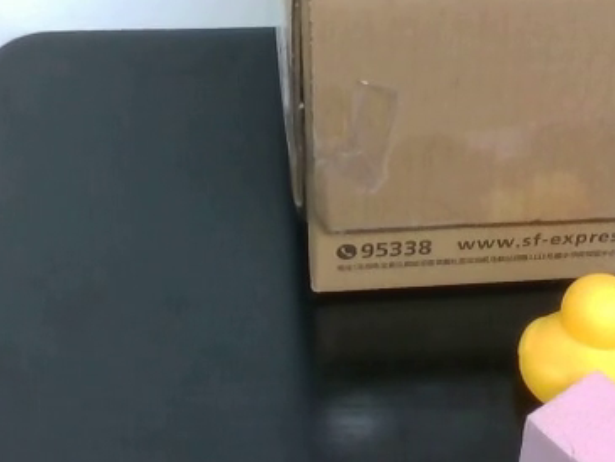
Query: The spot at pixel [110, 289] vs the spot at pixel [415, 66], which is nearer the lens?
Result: The spot at pixel [415, 66]
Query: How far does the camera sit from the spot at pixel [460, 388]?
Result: ~41.2 centimetres
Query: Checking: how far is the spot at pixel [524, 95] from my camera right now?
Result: ~37.4 centimetres
